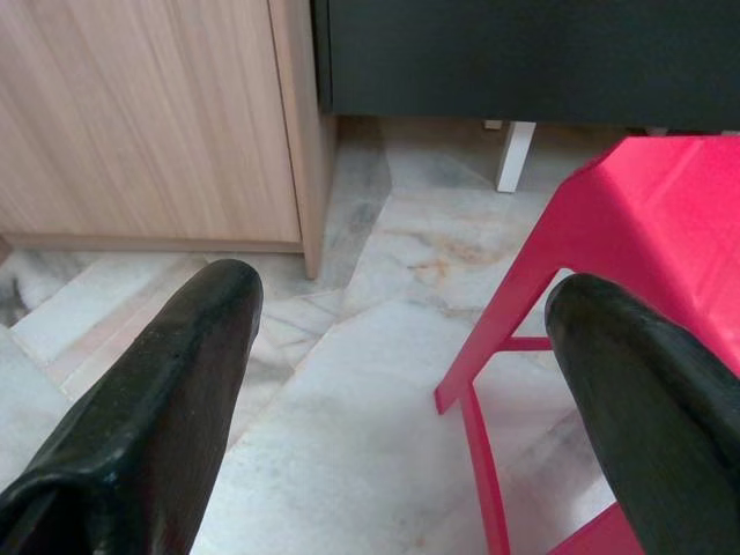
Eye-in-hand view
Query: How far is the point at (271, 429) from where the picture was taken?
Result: 651 mm
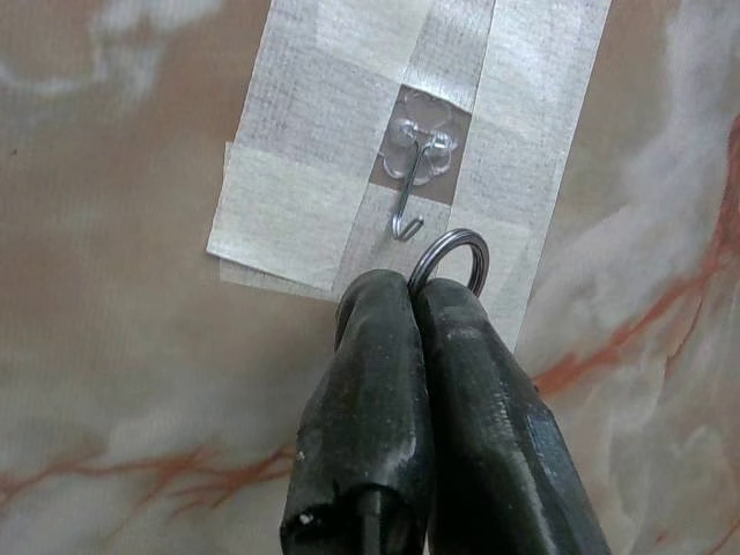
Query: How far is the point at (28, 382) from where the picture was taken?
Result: 113 mm
